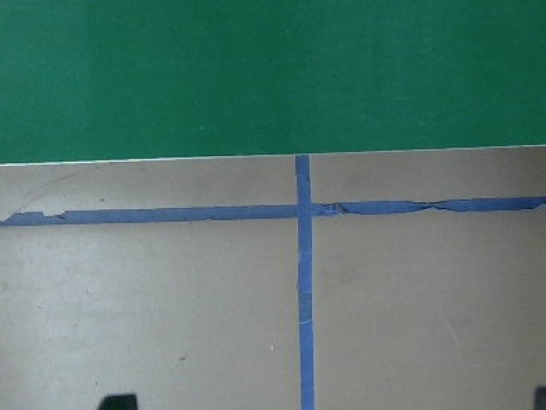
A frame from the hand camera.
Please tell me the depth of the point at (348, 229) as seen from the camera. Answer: Around 0.482 meters.
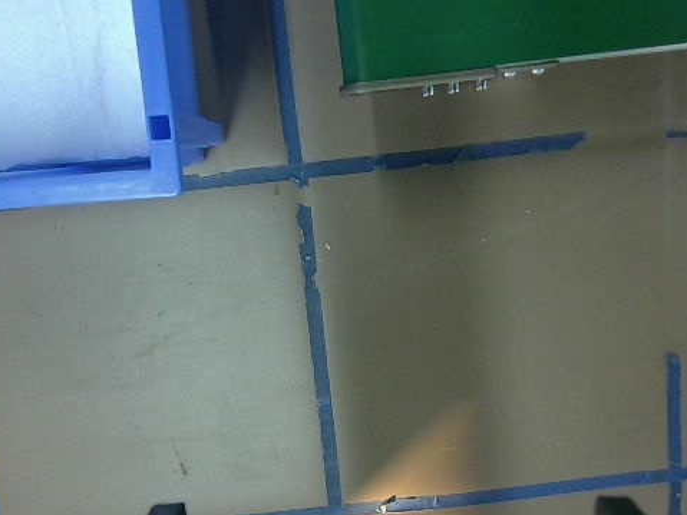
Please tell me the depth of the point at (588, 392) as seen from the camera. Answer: Around 0.459 meters.
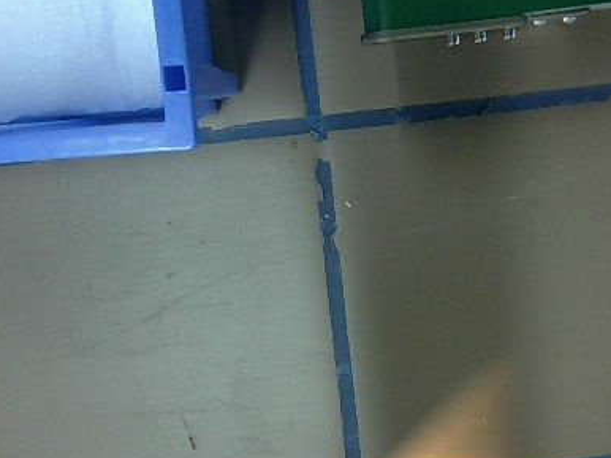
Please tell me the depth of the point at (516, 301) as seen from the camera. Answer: Around 0.458 meters.
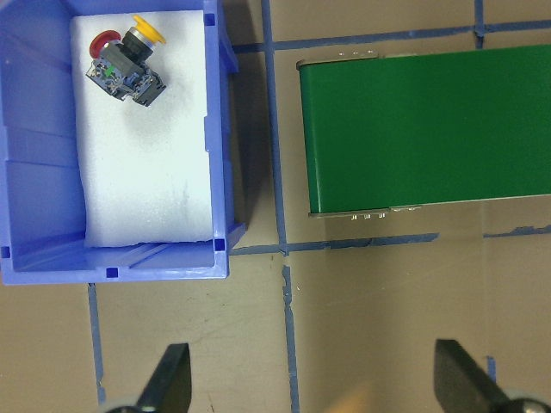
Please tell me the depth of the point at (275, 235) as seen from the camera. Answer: Around 0.482 meters.
